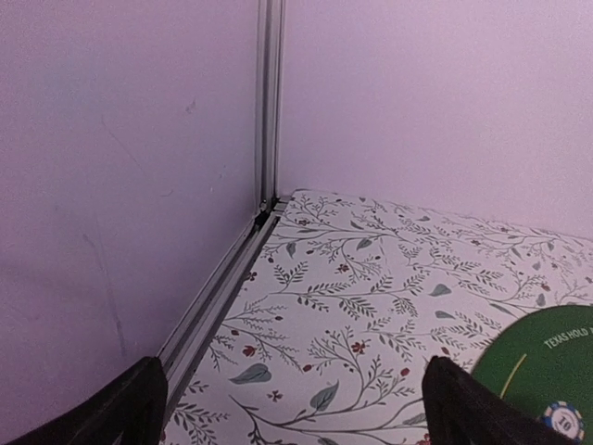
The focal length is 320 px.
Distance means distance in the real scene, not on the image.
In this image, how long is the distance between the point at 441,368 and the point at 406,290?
0.262m

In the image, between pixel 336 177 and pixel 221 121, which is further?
pixel 336 177

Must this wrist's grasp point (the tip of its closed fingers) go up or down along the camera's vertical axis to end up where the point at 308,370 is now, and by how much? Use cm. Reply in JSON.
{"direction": "down", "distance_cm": 7.4}

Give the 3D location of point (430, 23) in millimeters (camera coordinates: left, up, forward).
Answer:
(-196, 279, 364)

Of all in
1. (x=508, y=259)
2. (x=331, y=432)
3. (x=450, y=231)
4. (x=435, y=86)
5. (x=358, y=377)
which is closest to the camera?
(x=331, y=432)

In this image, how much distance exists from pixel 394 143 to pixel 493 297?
0.887ft

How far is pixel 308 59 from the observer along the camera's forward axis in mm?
432

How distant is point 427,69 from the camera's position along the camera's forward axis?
0.398 meters

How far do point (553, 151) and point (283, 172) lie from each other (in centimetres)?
47.3

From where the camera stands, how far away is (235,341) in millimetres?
263

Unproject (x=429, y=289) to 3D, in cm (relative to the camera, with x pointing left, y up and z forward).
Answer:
(-15.4, -8.0, 32.9)

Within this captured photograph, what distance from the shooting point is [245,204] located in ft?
1.586

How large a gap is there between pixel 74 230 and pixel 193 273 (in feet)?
0.607

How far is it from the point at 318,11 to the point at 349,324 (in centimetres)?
41.7

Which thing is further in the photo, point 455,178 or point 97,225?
point 455,178

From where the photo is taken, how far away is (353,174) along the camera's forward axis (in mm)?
507

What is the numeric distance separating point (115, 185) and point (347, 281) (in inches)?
9.91

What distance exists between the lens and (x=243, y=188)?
46.3 centimetres

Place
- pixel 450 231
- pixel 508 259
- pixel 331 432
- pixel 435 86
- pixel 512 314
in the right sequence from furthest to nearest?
pixel 450 231 → pixel 435 86 → pixel 508 259 → pixel 512 314 → pixel 331 432

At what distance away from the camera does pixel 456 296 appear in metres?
0.320

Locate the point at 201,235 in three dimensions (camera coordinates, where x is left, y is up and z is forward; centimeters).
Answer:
(10.8, -2.0, 36.0)

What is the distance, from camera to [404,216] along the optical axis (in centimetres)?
47.2

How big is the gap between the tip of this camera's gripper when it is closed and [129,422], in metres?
0.054

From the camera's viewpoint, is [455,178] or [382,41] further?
[455,178]

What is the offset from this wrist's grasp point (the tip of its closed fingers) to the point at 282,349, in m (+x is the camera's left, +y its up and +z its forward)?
(0.010, -0.062, 0.166)

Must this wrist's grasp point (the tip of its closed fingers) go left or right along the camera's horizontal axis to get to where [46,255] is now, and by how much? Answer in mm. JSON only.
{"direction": "left", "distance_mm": 151}

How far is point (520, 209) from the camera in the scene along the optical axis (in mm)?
457
